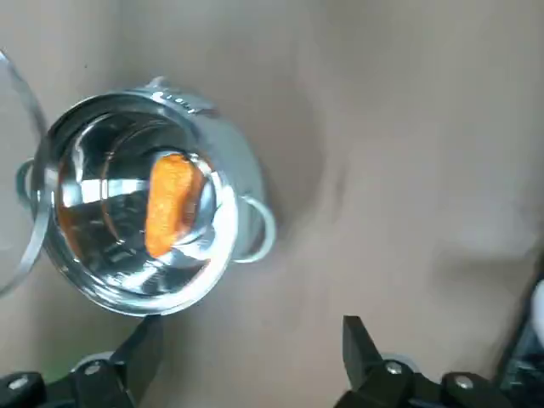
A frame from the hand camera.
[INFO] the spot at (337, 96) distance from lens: 0.41 metres
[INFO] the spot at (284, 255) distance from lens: 0.46 metres
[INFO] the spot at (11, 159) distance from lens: 0.50 metres
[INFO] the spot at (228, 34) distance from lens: 0.43 metres
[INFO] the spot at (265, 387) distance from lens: 0.50 metres
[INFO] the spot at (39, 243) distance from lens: 0.38 metres
